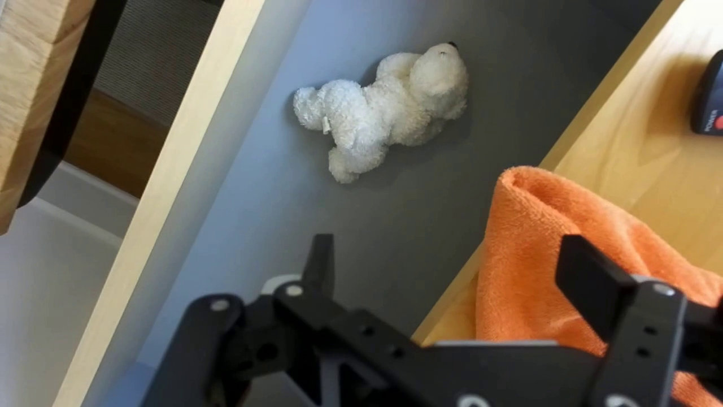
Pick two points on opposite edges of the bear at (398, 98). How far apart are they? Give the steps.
Real size ≈ 15.8 cm
Endpoints: (328, 134), (465, 65)
Apparent size = √((465 − 328)² + (134 − 65)²) = 153 px
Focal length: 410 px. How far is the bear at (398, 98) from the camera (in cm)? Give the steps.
Depth = focal length × real size ÷ apparent size = 410 × 15.8 ÷ 153 = 42.3 cm
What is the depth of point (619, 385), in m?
0.073
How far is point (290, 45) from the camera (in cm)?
47.6
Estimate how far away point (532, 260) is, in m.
0.250
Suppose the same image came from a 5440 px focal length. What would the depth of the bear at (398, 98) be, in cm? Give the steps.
Depth = focal length × real size ÷ apparent size = 5440 × 15.8 ÷ 153 = 561.8 cm
